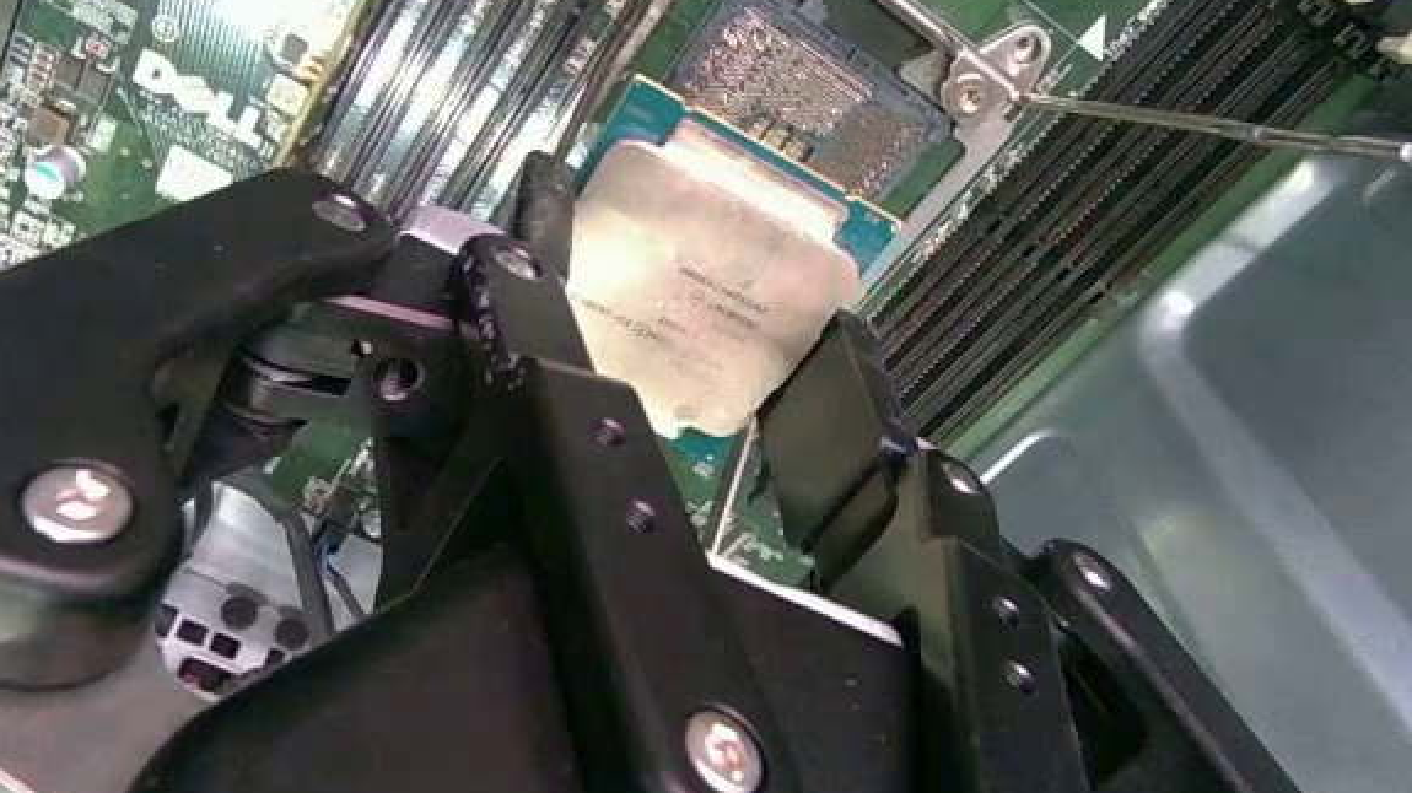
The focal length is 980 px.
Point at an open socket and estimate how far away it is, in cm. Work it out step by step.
Pixel: (814, 79)
Edge pixels: (702, 23), (937, 153)
Span in pixels = sqrt((937 - 702)**2 + (153 - 23)**2) = 269 px
Physical span ~ 5.5 cm
Distance = focal length * physical span / span in pixels = 980 * 5.5 / 269 = 20.0 cm
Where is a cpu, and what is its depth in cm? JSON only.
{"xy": [713, 305], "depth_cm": 14.6}
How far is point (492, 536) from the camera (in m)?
0.090
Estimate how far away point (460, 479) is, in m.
0.095
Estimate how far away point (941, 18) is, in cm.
18.3
